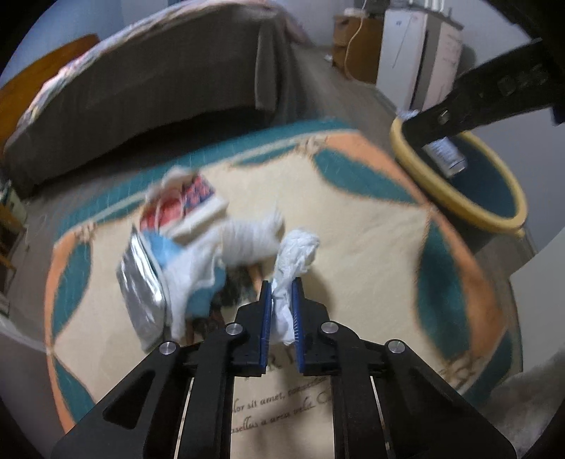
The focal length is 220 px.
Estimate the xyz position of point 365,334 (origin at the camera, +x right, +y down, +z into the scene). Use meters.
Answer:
(0.062, 0.076, 0.143)

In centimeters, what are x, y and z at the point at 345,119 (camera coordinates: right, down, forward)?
(26.2, -47.4, 78.9)

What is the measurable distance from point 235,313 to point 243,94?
58.0cm

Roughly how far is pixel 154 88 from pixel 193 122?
1.047ft

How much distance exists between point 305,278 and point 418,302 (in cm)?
9.9

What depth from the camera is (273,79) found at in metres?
0.468

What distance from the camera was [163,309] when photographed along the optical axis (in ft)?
0.430

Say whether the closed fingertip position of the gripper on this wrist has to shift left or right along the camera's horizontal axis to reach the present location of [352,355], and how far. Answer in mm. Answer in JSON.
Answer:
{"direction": "right", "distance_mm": 24}

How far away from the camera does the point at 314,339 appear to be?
76 millimetres

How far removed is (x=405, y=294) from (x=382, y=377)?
0.113 m

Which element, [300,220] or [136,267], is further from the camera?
[300,220]

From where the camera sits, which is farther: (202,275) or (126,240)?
(126,240)

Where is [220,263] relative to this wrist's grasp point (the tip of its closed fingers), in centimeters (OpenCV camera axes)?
(-4.5, -1.3, 2.2)

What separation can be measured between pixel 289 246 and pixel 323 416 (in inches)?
4.89

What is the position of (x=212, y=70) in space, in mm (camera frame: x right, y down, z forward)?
(-193, -447, 450)

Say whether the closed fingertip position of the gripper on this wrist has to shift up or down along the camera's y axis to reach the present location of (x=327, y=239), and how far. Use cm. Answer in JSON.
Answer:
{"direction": "up", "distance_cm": 2.9}

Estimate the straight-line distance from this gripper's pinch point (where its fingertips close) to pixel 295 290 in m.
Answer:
0.024

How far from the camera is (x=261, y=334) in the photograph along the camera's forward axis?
79mm

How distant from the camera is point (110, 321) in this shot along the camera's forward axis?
5.85 inches

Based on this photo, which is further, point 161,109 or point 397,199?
point 161,109

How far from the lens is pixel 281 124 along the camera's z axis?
58.7cm

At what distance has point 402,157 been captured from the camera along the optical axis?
8.73 inches

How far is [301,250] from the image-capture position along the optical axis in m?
0.124

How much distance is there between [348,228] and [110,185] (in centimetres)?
84.9

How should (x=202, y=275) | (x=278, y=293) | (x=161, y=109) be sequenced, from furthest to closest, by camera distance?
1. (x=161, y=109)
2. (x=202, y=275)
3. (x=278, y=293)

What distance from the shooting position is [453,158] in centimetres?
10.0

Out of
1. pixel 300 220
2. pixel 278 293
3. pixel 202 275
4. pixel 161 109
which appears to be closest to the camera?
pixel 278 293
